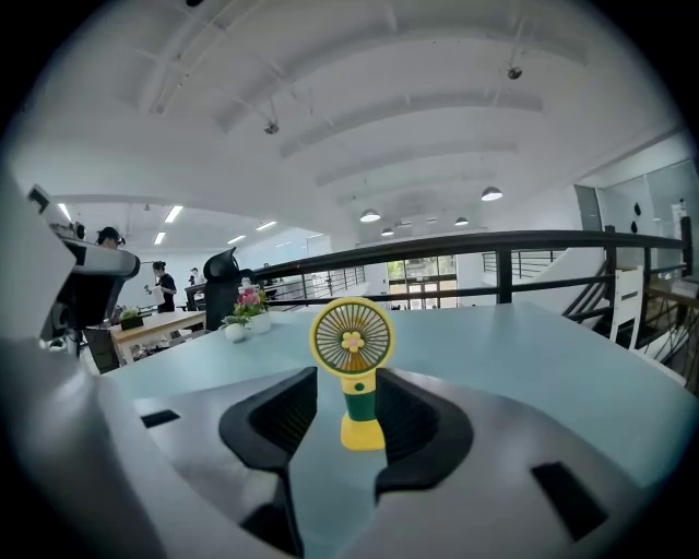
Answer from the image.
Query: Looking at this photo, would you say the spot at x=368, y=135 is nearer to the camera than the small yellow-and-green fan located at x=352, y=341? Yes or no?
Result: no
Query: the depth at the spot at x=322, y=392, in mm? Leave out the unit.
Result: 225
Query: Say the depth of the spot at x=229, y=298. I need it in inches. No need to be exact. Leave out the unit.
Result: 33
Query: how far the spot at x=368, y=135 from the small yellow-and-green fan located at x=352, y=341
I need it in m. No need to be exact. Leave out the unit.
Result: 4.00
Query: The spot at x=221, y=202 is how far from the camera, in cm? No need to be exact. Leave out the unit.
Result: 211
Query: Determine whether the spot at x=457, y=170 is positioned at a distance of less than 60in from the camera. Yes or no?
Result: no
